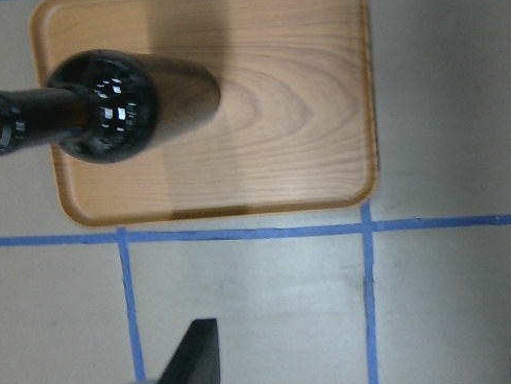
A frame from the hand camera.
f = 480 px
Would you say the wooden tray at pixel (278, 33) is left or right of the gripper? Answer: left
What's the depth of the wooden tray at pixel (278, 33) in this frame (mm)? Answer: 440 mm
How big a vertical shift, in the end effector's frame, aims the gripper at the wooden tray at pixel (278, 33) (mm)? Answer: up 138 mm
